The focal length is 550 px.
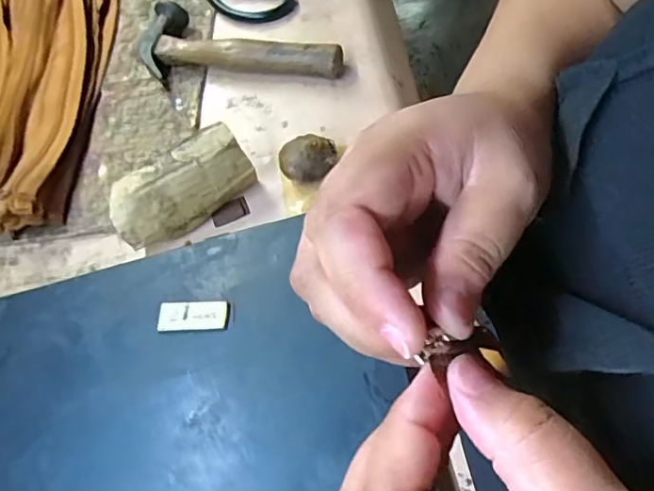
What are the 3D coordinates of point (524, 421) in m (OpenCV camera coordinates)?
(0.052, 0.046, 0.137)

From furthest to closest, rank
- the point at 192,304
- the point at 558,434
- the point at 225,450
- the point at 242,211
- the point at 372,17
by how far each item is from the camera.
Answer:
the point at 372,17, the point at 242,211, the point at 192,304, the point at 225,450, the point at 558,434

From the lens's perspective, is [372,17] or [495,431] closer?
[495,431]

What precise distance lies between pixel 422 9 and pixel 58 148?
141.0 centimetres

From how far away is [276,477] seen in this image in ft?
1.159

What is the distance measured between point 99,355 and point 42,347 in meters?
0.044

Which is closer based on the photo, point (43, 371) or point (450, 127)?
point (450, 127)

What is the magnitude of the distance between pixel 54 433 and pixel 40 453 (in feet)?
0.044

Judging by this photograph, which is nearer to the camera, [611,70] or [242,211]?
[611,70]

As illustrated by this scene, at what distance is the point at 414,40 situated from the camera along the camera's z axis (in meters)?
1.620

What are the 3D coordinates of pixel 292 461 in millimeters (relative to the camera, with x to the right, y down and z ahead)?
(-18, 135, 354)

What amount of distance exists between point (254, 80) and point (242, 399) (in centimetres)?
31.3

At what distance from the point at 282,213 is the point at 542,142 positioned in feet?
0.978

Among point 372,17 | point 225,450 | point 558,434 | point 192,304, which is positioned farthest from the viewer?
point 372,17

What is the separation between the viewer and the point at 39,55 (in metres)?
0.581

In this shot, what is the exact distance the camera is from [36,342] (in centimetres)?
43.9

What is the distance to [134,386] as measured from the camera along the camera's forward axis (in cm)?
40.5

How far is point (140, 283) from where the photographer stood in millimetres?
440

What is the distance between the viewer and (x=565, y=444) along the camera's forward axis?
13.3 cm

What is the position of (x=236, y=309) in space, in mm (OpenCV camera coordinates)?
(-62, 46, 417)

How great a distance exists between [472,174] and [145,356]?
1.010 ft

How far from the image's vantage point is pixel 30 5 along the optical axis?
0.595 m

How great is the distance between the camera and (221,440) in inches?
14.75
